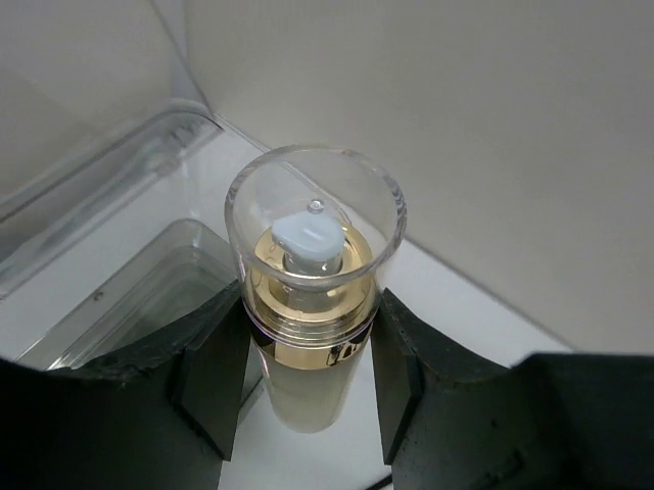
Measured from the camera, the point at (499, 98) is 0.461 m away.
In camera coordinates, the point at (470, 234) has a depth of 0.634 m.
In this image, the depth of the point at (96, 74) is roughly 0.524 m.
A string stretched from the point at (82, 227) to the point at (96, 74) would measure 0.209 m.
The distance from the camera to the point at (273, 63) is 0.590 m.
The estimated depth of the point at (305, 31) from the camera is 0.526 m.
